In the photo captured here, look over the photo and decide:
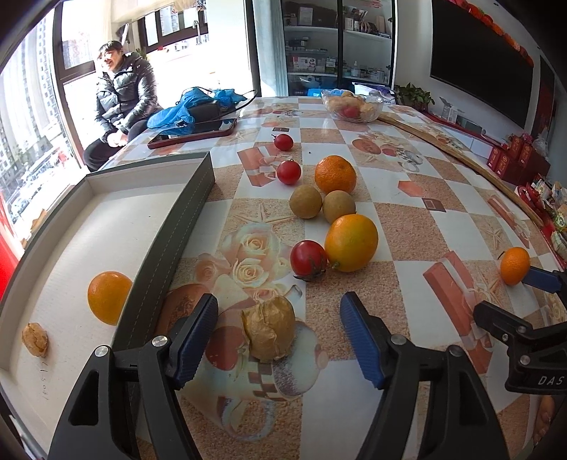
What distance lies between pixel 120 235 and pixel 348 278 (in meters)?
0.197

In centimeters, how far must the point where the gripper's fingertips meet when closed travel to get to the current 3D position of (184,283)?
6.3

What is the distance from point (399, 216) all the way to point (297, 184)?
0.325ft

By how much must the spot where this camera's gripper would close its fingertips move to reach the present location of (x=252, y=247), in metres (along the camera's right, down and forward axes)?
(-0.018, -0.031, 0.022)

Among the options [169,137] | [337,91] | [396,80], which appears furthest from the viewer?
[396,80]

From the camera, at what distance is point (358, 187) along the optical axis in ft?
0.648

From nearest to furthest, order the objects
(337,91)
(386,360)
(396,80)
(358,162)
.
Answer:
(386,360), (358,162), (337,91), (396,80)

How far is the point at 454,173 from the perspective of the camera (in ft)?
0.747

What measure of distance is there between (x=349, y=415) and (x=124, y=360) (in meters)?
0.105

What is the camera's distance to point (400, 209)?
6.88 inches

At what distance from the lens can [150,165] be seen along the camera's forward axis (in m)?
0.201

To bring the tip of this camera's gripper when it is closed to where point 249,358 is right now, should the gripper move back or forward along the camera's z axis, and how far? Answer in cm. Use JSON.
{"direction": "back", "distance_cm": 2.9}

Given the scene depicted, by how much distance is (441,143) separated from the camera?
28.2 centimetres

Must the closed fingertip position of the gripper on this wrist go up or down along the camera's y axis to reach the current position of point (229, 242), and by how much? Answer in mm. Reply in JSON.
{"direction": "up", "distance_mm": 34}

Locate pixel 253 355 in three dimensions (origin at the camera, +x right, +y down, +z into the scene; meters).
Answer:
(-0.012, 0.056, 0.097)

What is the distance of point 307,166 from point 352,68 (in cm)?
181.8

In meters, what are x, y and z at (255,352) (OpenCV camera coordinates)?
(-0.011, 0.053, 0.094)

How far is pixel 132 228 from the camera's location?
0.170m

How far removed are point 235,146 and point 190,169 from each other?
9.6 centimetres

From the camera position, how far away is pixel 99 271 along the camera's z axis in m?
0.137

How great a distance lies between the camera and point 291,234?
0.160 metres

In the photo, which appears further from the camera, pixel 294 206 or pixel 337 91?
pixel 337 91

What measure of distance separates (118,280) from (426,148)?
423mm

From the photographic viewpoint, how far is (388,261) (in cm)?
13.8

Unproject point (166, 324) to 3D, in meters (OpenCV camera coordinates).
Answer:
(-0.069, 0.051, 0.114)

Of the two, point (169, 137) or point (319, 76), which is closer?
point (169, 137)

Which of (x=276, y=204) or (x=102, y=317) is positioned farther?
(x=276, y=204)
